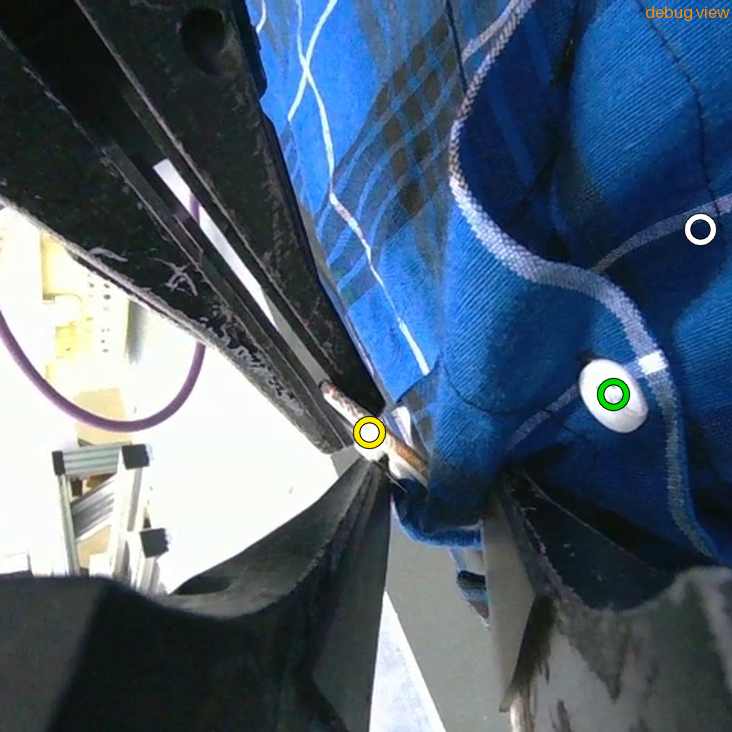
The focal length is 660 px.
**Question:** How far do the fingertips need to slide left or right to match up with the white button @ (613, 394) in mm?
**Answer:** right: 27 millimetres

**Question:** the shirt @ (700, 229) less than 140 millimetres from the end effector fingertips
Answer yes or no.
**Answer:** yes

